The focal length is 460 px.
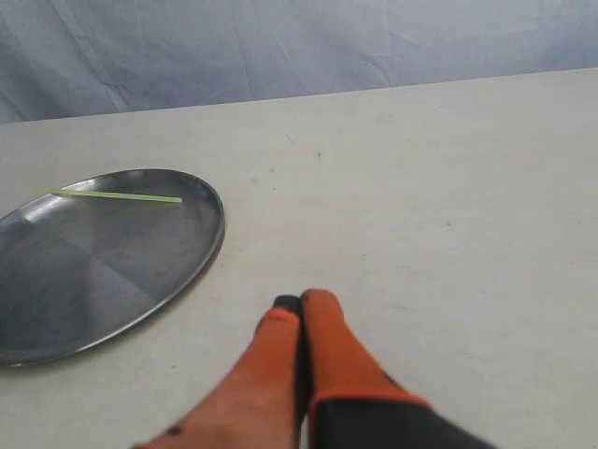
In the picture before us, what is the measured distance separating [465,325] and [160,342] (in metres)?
0.219

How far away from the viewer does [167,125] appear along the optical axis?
675 mm

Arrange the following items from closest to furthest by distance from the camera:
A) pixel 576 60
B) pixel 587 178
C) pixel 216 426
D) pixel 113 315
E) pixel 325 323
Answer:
1. pixel 216 426
2. pixel 325 323
3. pixel 113 315
4. pixel 587 178
5. pixel 576 60

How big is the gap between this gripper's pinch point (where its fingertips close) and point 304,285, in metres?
0.249

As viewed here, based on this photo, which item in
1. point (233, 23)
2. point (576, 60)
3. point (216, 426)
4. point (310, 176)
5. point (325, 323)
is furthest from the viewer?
point (233, 23)

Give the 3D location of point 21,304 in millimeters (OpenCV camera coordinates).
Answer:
(-239, 85, 402)

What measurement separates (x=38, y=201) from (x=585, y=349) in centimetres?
52.6

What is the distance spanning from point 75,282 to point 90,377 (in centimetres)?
11.3

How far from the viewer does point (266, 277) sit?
38.2 cm

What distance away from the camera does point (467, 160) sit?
0.472 metres

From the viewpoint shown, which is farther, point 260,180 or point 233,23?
point 233,23

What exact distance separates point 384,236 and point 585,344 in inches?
6.43

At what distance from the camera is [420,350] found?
0.994 ft

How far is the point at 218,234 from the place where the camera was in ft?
1.389

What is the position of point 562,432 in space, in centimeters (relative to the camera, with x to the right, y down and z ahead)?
(14.1, 12.1, 24.8)

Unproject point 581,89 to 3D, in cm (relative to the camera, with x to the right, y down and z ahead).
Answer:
(33.7, -13.8, 55.2)

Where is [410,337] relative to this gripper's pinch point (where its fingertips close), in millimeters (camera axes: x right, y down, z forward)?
(75, 55, 192)

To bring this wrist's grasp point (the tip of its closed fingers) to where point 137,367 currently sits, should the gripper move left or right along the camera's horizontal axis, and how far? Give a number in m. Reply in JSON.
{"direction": "left", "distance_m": 0.116}

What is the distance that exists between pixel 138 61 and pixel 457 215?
670mm

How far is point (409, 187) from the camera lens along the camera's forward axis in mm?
451

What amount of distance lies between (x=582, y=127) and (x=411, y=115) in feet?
0.595

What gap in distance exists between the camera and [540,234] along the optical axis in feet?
1.215

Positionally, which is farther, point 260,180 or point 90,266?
point 260,180

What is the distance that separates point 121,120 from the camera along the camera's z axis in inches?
28.46

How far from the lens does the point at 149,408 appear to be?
30.2 cm

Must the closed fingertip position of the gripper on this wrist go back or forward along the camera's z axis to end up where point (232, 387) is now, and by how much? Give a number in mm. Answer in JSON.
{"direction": "back", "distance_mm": 45}

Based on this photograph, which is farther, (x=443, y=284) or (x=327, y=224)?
(x=327, y=224)
